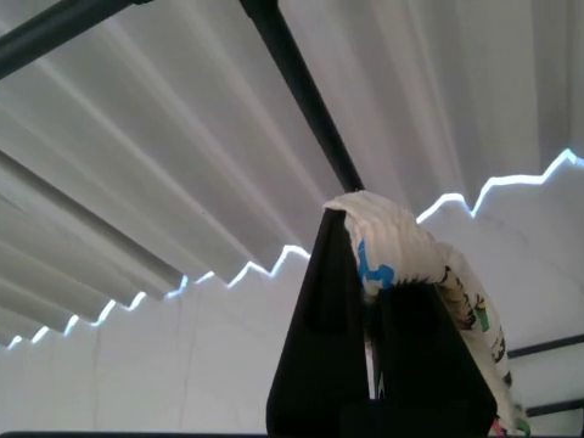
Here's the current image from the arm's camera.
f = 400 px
Which is the more faraway one, the spot at pixel (571, 214) or the spot at pixel (431, 196)? Answer in a sentence.
When the spot at pixel (571, 214) and the spot at pixel (431, 196) are compared by camera distance, the farther is the spot at pixel (431, 196).

What distance separates the spot at pixel (235, 368) from the camera? Answer in a sentence.
From the viewpoint of this photo, the spot at pixel (235, 368) is 132.3 centimeters away.

Let me know the depth of the spot at pixel (348, 130). Answer in a sentence.
From the viewpoint of this photo, the spot at pixel (348, 130) is 109.8 centimeters away.

How far away does the spot at pixel (534, 307) sit from the point where this was shot? Answer in a sentence.
From the lens, the spot at pixel (534, 307) is about 101.2 centimeters away.

What's the range from the camera to the spot at pixel (534, 191)? Answer in a sentence.
The spot at pixel (534, 191) is at a depth of 117.4 centimeters.

